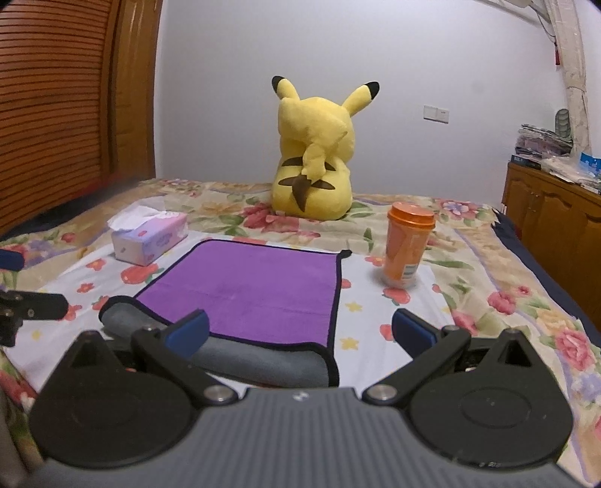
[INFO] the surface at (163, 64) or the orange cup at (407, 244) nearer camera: The orange cup at (407, 244).
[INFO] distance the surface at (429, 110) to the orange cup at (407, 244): 1.5 m.
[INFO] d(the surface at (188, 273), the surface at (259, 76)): 1.6 m.
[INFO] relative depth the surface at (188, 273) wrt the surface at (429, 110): -1.0 m.
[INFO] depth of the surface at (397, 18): 1.2 m.
